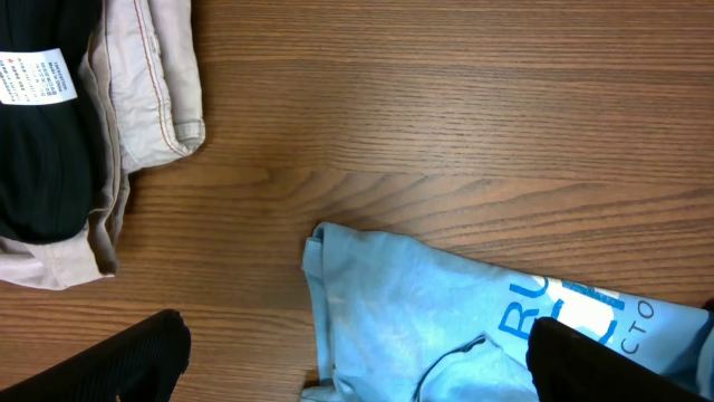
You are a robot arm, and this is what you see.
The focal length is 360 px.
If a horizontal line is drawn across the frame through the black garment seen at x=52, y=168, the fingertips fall below it.
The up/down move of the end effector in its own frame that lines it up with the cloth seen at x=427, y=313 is 135 millimeters down.
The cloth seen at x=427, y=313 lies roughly 210 millimeters from the fingertips.
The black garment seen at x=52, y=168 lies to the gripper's left.
